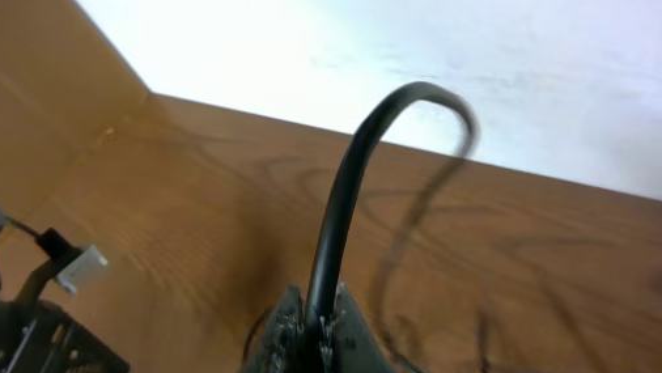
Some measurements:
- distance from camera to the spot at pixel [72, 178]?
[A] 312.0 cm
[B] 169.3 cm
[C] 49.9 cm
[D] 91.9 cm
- D
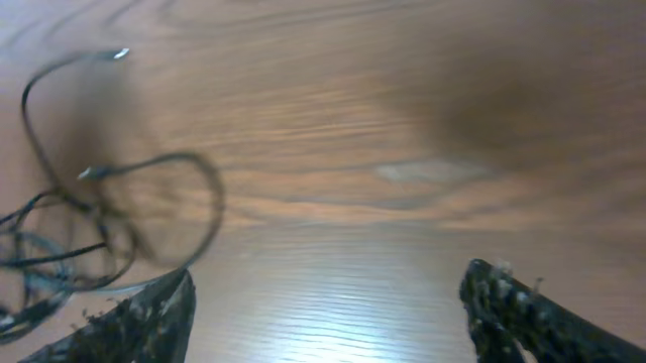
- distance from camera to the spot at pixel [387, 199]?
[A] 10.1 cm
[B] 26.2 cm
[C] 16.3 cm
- B
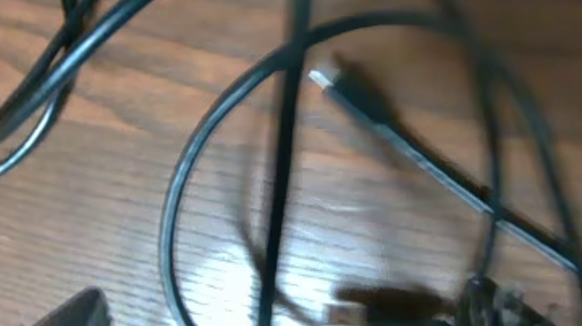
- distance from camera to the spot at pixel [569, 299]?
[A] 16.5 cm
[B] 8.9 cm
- A
